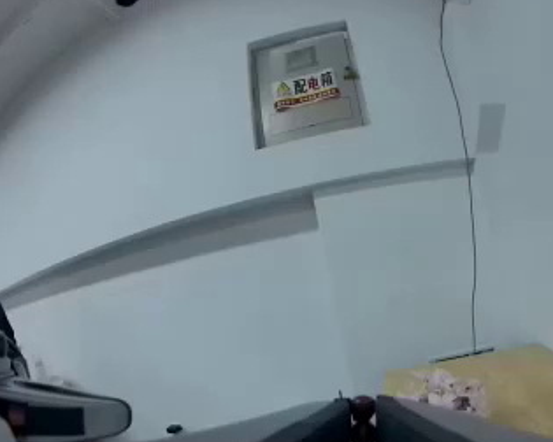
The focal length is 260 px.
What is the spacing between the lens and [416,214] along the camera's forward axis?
95.0 cm

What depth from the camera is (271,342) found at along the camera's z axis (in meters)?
1.164

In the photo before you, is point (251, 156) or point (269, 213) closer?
point (251, 156)

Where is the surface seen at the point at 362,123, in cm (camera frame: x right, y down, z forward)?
(33.4, -41.3, 105.0)

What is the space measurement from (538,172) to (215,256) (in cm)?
135.2

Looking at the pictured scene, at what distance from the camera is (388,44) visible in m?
1.023

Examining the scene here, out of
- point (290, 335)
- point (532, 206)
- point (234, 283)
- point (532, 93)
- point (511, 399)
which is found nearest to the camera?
point (511, 399)

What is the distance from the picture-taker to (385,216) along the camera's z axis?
3.236 feet

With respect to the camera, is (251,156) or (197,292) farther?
(197,292)

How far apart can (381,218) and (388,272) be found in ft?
0.724

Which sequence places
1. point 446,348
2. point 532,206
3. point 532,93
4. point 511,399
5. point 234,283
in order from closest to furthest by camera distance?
point 511,399 → point 532,93 → point 532,206 → point 446,348 → point 234,283

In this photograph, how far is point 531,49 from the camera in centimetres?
51.9

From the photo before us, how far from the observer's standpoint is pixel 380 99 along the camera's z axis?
999mm

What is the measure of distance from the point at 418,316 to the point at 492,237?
1.491 feet

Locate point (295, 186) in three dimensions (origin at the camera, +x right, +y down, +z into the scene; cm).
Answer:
(7.2, -13.3, 105.0)

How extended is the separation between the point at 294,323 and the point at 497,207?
101.0 cm

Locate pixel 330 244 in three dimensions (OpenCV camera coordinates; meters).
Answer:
(0.212, 0.092, 1.038)

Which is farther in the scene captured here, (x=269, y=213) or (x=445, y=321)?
(x=269, y=213)

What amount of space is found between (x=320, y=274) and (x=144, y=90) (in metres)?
1.299

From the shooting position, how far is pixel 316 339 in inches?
43.41

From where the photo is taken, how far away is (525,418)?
320 mm

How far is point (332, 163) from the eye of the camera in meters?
1.018

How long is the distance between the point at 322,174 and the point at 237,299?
678 mm
